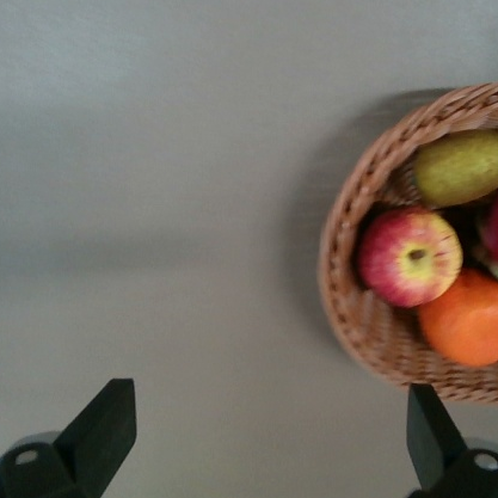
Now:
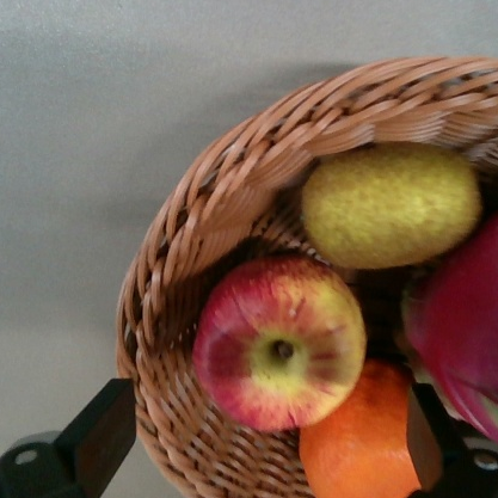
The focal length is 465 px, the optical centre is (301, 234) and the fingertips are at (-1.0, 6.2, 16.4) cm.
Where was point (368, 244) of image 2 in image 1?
[459, 187]
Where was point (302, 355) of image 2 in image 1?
[429, 255]
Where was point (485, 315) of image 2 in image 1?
out of view
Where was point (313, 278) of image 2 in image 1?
[428, 213]
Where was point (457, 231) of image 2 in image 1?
out of view
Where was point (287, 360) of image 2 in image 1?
[420, 260]
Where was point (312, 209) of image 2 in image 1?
[424, 173]
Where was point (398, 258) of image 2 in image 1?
[475, 193]
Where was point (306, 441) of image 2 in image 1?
[429, 316]
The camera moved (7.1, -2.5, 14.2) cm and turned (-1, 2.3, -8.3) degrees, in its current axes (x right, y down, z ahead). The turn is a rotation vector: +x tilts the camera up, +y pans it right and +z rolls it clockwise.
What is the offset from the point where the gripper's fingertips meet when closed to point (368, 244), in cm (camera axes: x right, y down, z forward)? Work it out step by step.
Same point in image 1: (459, 187)
Lens distortion: small
Without the rotation = (459, 187) rotated by (1, -2.3, 8.3) degrees = (444, 201)
Shift in x = 444 - 368 = 76 px
Pixels from centre = 444 - 301 = 143 px
Depth = (focal length × move right - pixels from centre × move ahead) / shift = (465 × 7.1 - 143 × 14.2) / 76 = (3301.5 - 2030.6) / 76 = 1270.9 / 76 = 16.7 cm
Right of the camera = (x - centre x) × depth / focal length = (368 - 301) × 16.7 / 465 = 2.4 cm
Down from the camera = (y - centre y) × depth / focal length = (244 - 234) × 16.7 / 465 = 0.4 cm
Offset = (right, down, depth) - fingertips = (2.4, 0.4, 16.7) - (-1.0, 6.2, 16.4) = (3.4, -5.8, 0.3) cm
Between the fingers? no
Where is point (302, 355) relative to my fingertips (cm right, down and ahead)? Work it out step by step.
Same point in image 1: (429, 255)
Lens distortion: small
Without the rotation = (429, 255) rotated by (1, -2.3, 8.3) degrees = (405, 263)
Shift in x = 405 - 302 = 103 px
Pixels from centre = 405 - 301 = 104 px
Depth = (focal length × move right - pixels from centre × move ahead) / shift = (465 × 7.1 - 104 × 14.2) / 103 = (3301.5 - 1476.8) / 103 = 1824.7 / 103 = 17.7 cm
Right of the camera = (x - centre x) × depth / focal length = (302 - 301) × 17.7 / 465 = 0.0 cm
Down from the camera = (y - centre y) × depth / focal length = (355 - 234) × 17.7 / 465 = 4.6 cm
Offset = (right, down, depth) - fingertips = (0.0, 4.6, 17.7) - (-1.0, 6.2, 16.4) = (1.0, -1.6, 1.3) cm
Between the fingers? maybe
